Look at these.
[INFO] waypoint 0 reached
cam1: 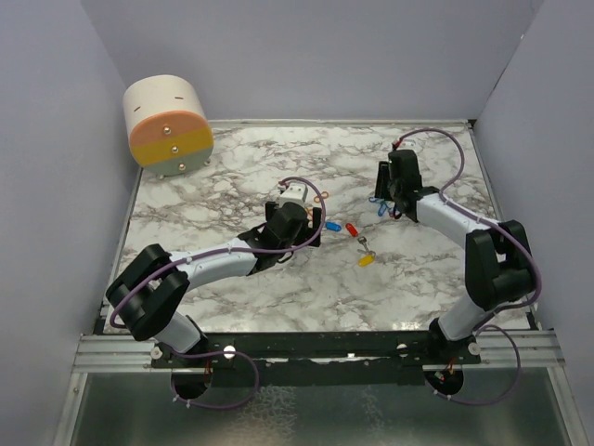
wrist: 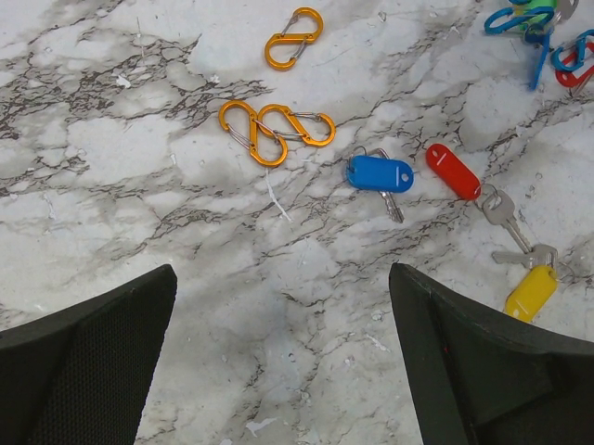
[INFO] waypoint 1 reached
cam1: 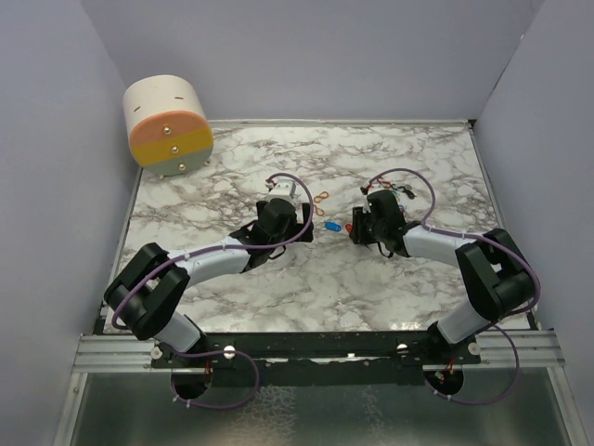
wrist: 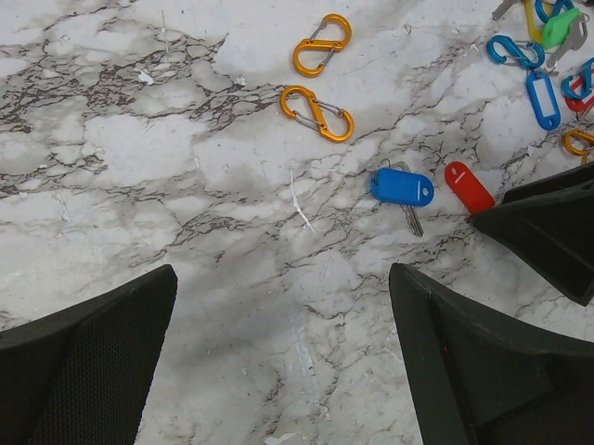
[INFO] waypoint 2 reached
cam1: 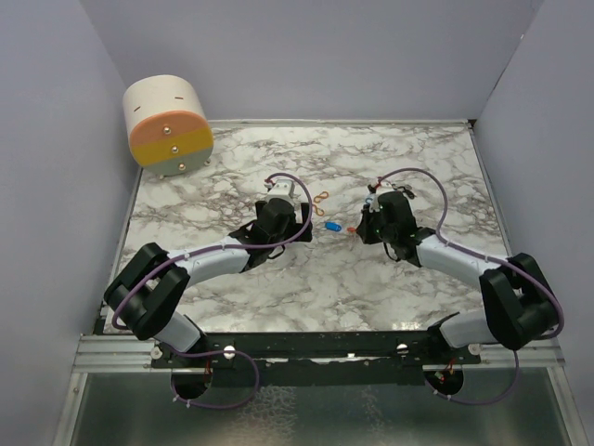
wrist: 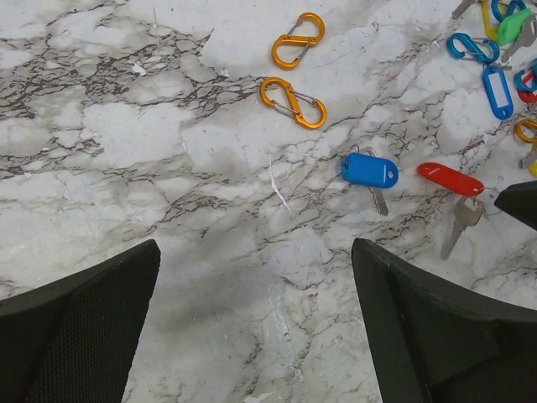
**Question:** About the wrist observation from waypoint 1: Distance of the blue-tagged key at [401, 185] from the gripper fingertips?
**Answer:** The gap is 5.0 inches.

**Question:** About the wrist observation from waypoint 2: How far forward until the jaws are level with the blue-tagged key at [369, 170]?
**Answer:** About 3.6 inches along the axis.

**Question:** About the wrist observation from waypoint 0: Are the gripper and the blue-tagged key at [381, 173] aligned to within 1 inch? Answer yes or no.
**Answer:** No.

